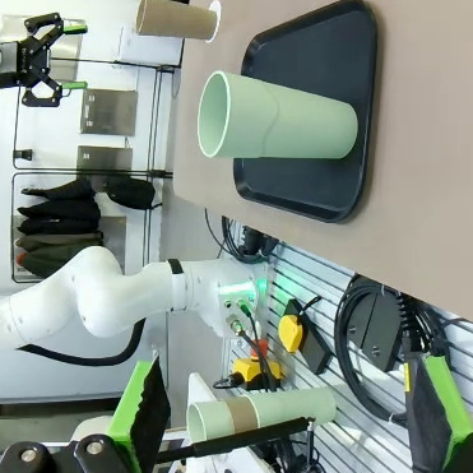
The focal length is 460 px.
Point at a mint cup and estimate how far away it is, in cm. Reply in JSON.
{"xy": [277, 116], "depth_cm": 43.9}
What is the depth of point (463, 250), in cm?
37.3
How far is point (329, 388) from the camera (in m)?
0.790
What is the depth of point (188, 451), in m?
0.604
